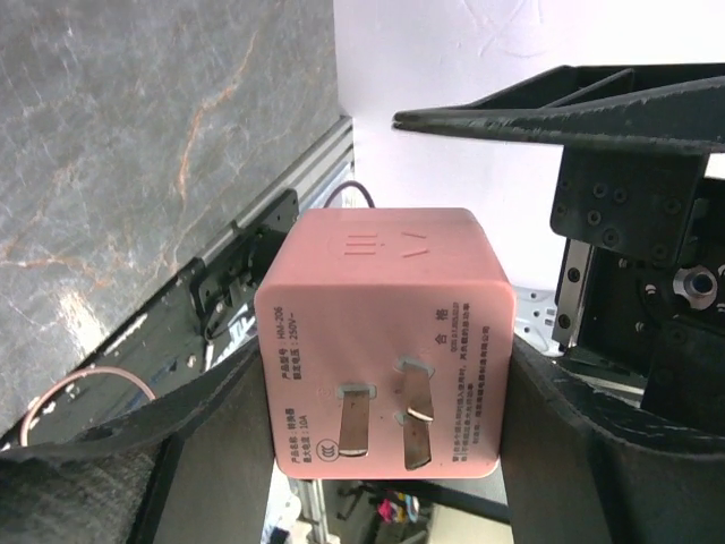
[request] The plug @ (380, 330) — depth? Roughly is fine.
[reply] 11 centimetres.
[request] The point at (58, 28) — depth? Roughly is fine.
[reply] 29 centimetres.
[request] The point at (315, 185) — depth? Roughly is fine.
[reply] 66 centimetres.
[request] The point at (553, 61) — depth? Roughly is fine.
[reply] 60 centimetres.
